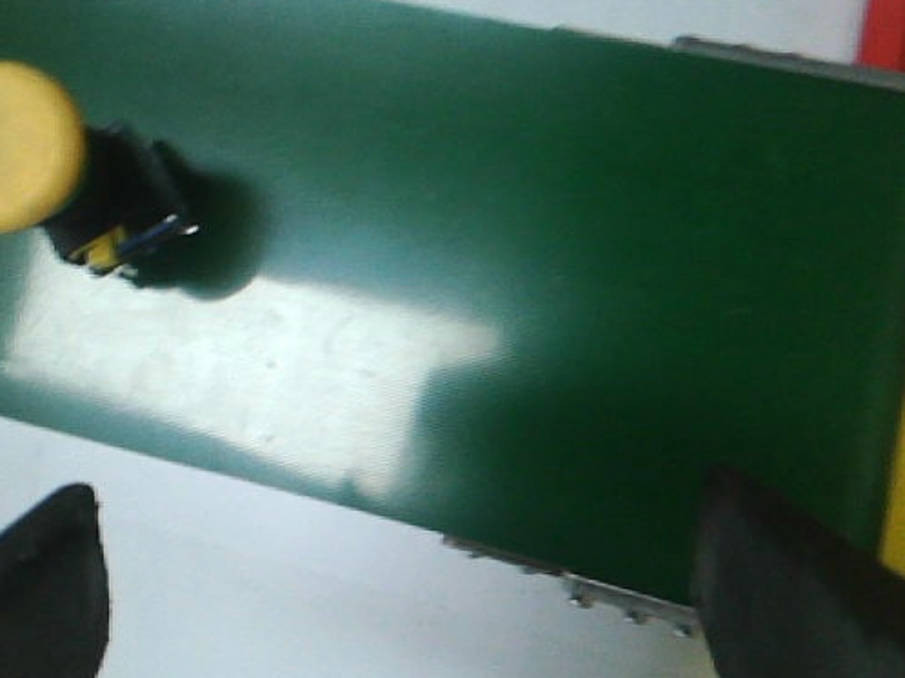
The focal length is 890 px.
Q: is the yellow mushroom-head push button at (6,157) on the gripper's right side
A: No.
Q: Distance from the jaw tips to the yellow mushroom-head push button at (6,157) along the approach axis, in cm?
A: 8.5 centimeters.
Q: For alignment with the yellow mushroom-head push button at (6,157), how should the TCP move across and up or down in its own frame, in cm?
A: 8.1 centimeters left, 3.4 centimeters up.
